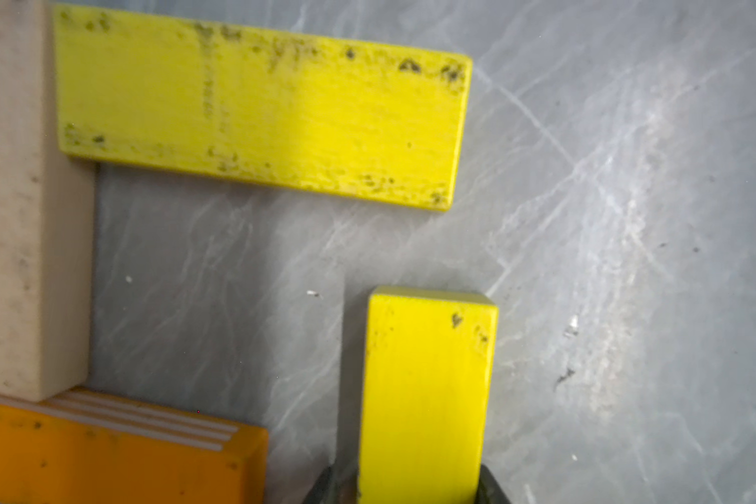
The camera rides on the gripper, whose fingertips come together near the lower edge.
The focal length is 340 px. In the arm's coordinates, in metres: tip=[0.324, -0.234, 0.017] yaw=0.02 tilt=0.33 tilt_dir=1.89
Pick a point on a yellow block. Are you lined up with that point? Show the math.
Yellow block: pixel (425, 415)
Spot straight below the gripper: (406, 485)
Offset right in the image ≈ 0.006 m
Offset up in the image ≈ 0.027 m
Image right, in the arm's axes = (cos(yaw), sin(yaw)) = (cos(0.02), sin(0.02)) = (1.000, 0.020)
Image up, in the arm's axes = (-sin(yaw), cos(yaw)) = (-0.020, 1.000)
Move = offset right * image right + offset up * image up = 0.006 * (1.000, 0.020) + 0.027 * (-0.020, 1.000) = (0.005, 0.027) m
Goal = tip + move = (0.324, -0.234) + (0.005, 0.027) = (0.329, -0.207) m
Length of the move = sqrt(0.005^2 + 0.027^2) = 0.027 m
Lined up (within 0.02 m)? 0.027 >= 0.02, so no
